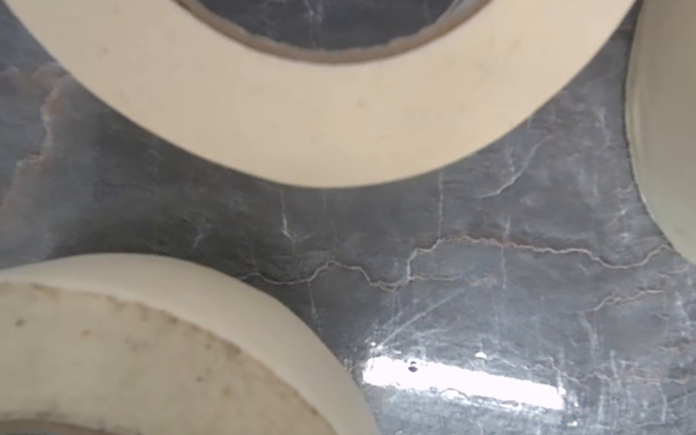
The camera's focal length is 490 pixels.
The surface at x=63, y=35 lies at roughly 0.08 metres from the camera.
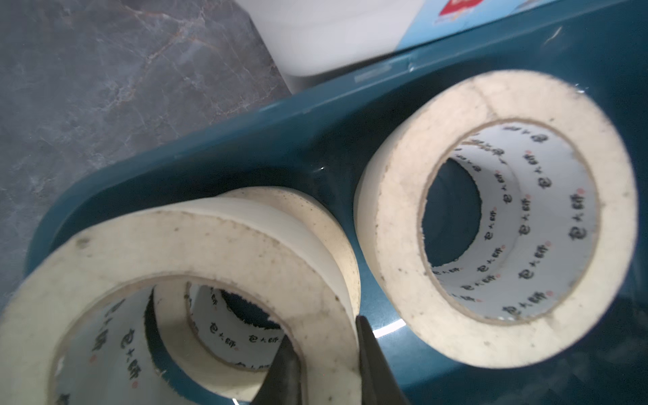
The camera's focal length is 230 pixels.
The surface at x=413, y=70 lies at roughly 0.09 metres from the camera.
